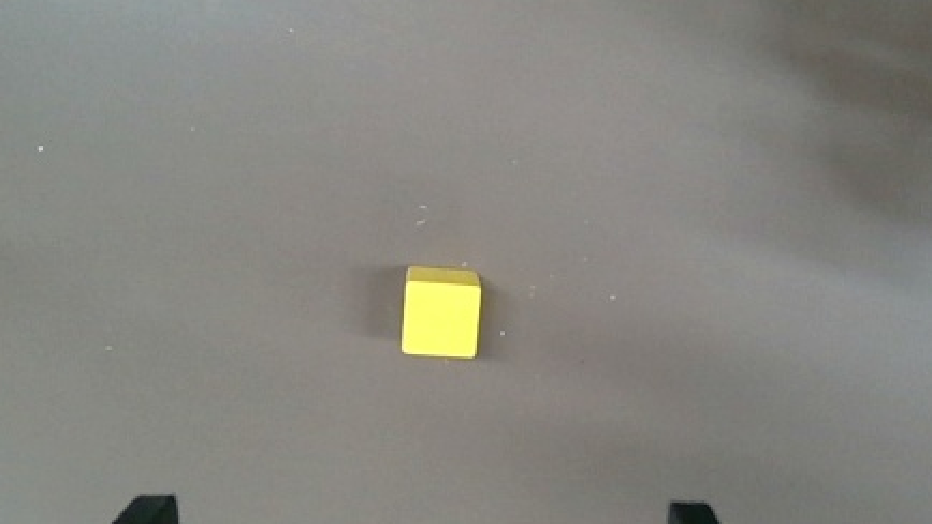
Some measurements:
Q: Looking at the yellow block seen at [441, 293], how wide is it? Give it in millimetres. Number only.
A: 47
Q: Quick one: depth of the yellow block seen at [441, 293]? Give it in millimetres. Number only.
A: 541
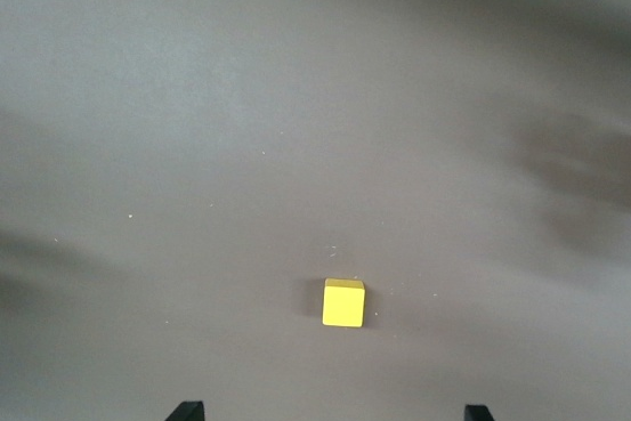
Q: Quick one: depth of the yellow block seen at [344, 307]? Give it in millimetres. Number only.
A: 543
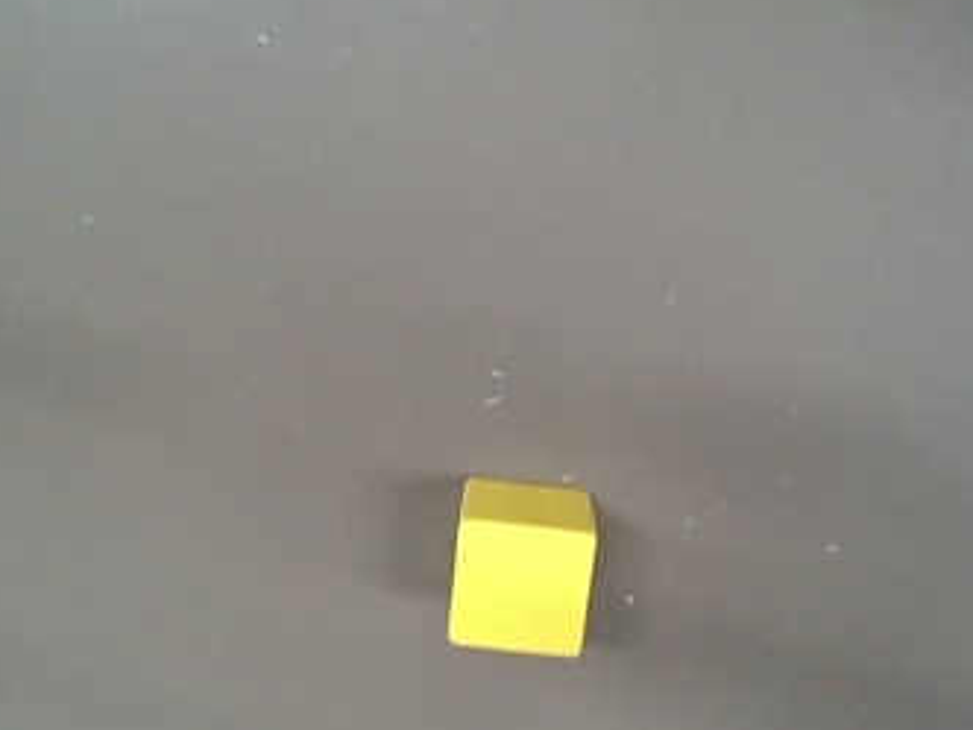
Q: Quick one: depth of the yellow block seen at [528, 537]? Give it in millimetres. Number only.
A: 403
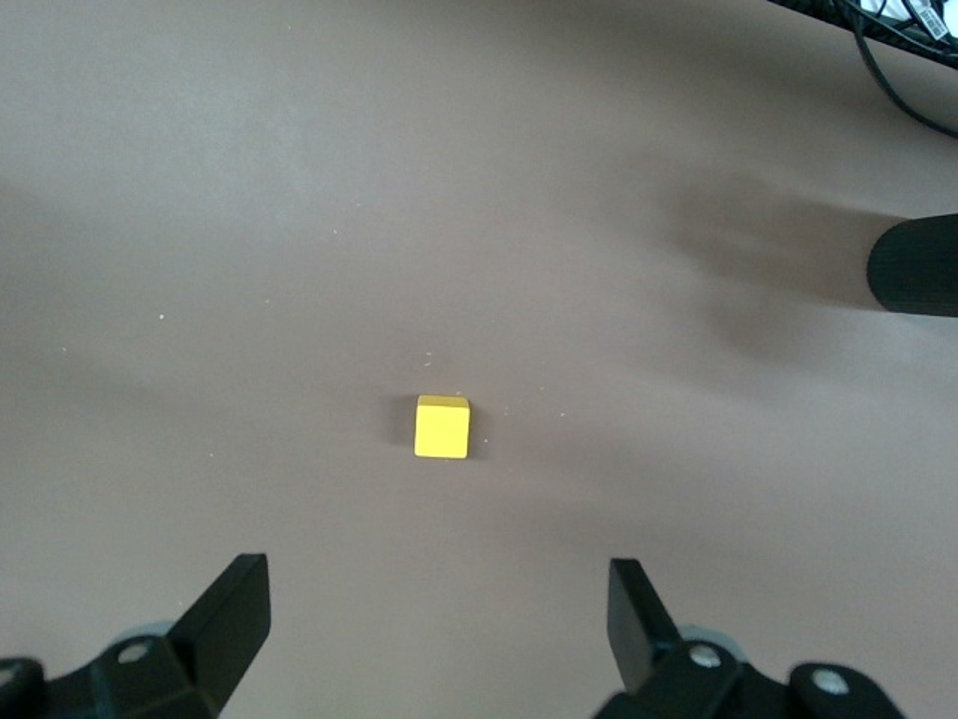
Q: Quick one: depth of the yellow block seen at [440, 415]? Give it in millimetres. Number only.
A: 541
